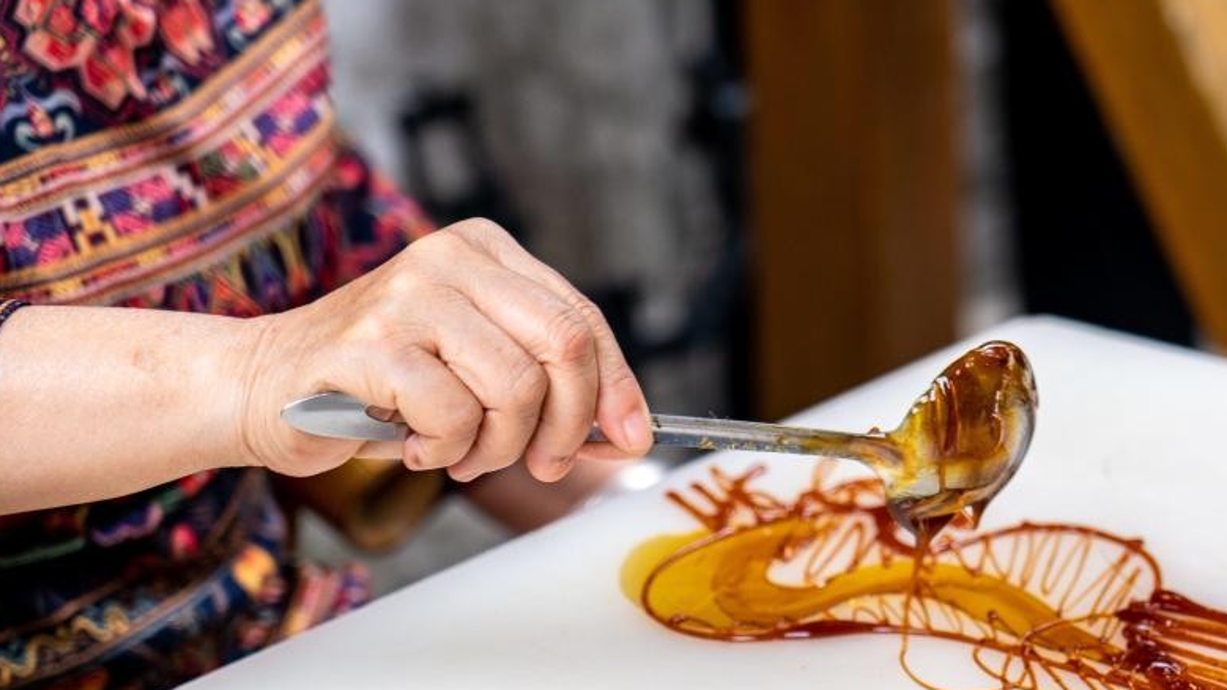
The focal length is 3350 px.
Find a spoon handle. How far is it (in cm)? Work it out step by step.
Position in the image: (663, 432)
Opposite edges: (282, 415), (887, 449)
Size in the image = √((887 − 282)² + (449 − 415)²) = 606 px
Real size ≈ 17.0 cm
Distance = focal length × real size / size in the image = 3350 × 17.0 / 606 = 94.0 cm
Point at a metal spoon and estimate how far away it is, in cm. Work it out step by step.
Position in the image: (904, 460)
Opposite edges: (282, 415), (1027, 437)
Size in the image = √((1027 − 282)² + (437 − 415)²) = 745 px
Real size ≈ 22.3 cm
Distance = focal length × real size / size in the image = 3350 × 22.3 / 745 = 100.3 cm
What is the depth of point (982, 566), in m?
1.049
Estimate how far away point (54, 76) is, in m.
1.080
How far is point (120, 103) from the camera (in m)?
1.105
